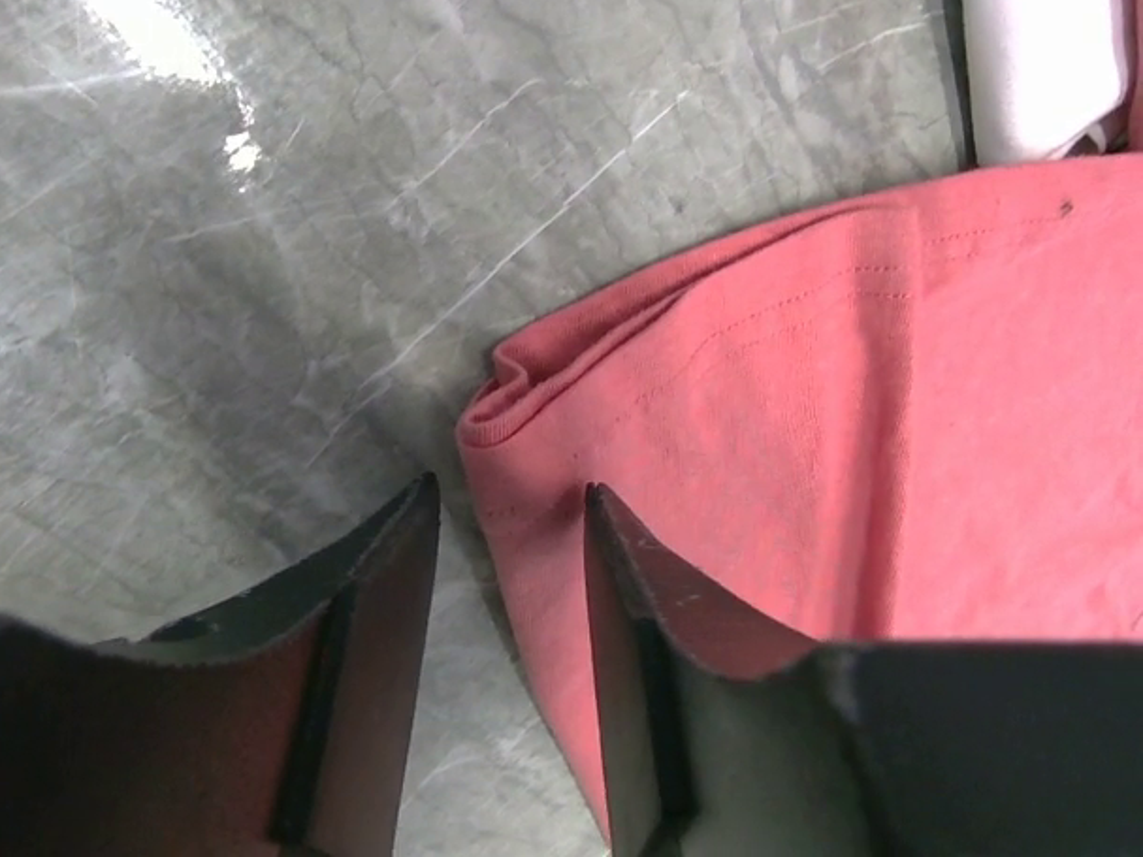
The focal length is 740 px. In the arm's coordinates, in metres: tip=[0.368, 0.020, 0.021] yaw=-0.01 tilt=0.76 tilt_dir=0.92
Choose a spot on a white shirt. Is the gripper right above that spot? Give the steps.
White shirt: at (1049, 48)
Where the gripper would land: (508, 497)
Gap right in the image: about 0.131 m
Gap up in the image: about 0.093 m
Image right, in the arm's axes = (cos(yaw), sin(yaw)) = (cos(-0.01), sin(-0.01)) = (1.000, -0.010)
Image up, in the arm's axes = (-sin(yaw), cos(yaw)) = (0.010, 1.000)
Move = gap right * image right + gap up * image up = 0.131 * (1.000, -0.010) + 0.093 * (0.010, 1.000) = (0.132, 0.092) m
Goal = tip + move = (0.368, 0.020) + (0.132, 0.092) = (0.500, 0.112) m
Distance to move = sqrt(0.132^2 + 0.092^2) = 0.161 m
Lined up (within 0.02 m)? 0.161 >= 0.02, so no
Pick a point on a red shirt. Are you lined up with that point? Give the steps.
Red shirt: at (842, 424)
Where the gripper would land: (508, 497)
Gap right in the image: about 0.094 m
Gap up in the image: about 0.003 m
Image right, in the arm's axes = (cos(yaw), sin(yaw)) = (cos(-0.01), sin(-0.01)) = (1.000, -0.010)
Image up, in the arm's axes = (-sin(yaw), cos(yaw)) = (0.010, 1.000)
Move = gap right * image right + gap up * image up = 0.094 * (1.000, -0.010) + 0.003 * (0.010, 1.000) = (0.094, 0.002) m
Goal = tip + move = (0.368, 0.020) + (0.094, 0.002) = (0.462, 0.022) m
Distance to move = sqrt(0.094^2 + 0.002^2) = 0.094 m
Lined up (within 0.02 m)? 0.094 >= 0.02, so no
